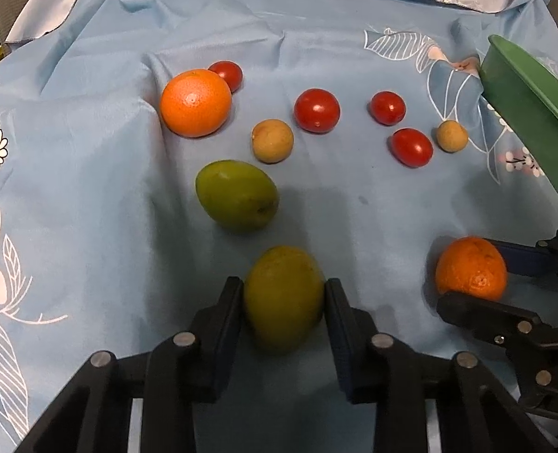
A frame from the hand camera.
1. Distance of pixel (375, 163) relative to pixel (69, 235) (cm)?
Around 19.5 centimetres
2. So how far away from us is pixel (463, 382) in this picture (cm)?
Around 5.5 centimetres
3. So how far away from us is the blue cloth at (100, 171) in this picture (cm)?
Around 13.7 centimetres
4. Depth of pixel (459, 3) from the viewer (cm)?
Around 37.4 centimetres
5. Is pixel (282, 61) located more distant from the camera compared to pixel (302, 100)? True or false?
True
